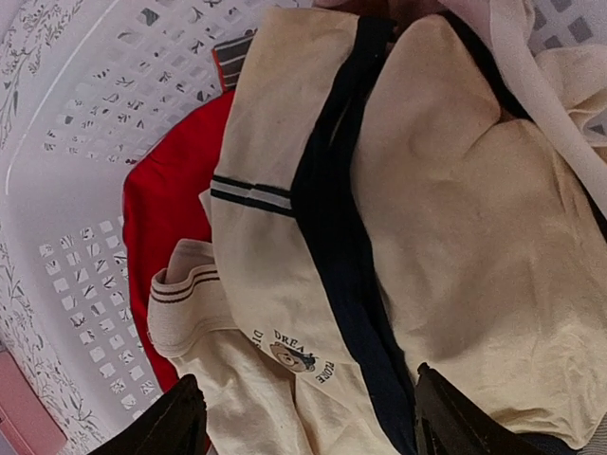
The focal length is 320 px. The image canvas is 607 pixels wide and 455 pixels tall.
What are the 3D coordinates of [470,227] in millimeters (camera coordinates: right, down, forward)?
(51, 0, 92)

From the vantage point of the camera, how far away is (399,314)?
3.99 inches

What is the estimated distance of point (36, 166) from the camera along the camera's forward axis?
0.402 ft

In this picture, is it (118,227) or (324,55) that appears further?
(118,227)

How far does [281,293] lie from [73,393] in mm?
450

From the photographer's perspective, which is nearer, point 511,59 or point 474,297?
point 511,59

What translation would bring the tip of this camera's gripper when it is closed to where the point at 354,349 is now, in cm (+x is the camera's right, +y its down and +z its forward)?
(1.6, -0.8, 1.6)

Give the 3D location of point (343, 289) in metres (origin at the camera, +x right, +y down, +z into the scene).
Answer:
(0.012, 0.020, 0.102)

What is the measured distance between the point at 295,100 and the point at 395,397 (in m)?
0.114

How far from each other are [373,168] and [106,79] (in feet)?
0.369

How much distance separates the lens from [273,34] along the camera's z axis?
10.9 cm

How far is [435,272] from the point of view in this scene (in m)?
0.096

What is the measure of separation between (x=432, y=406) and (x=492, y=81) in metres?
0.101

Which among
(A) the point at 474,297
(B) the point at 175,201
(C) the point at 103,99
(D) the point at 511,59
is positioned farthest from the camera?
(B) the point at 175,201

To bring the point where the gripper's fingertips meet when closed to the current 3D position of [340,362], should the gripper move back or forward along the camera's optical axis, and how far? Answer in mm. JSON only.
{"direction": "forward", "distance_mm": 24}

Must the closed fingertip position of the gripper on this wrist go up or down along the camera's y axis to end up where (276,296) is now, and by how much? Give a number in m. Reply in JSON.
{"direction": "up", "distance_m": 0.026}

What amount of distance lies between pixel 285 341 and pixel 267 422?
5.4cm

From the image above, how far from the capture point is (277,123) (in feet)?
0.360

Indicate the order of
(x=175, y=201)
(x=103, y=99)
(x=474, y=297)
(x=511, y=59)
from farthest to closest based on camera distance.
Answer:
(x=175, y=201) > (x=103, y=99) > (x=474, y=297) > (x=511, y=59)

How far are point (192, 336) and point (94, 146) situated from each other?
0.353 feet

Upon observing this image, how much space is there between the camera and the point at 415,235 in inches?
3.79

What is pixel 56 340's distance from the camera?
0.126m

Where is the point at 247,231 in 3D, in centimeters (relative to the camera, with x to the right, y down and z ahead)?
(-2.1, 0.2, 11.8)

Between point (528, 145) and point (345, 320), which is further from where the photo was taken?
point (345, 320)

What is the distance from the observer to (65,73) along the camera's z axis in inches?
3.67

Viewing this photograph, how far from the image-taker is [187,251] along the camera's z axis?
0.454 feet

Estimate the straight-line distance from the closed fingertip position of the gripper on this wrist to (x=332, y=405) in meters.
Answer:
0.050
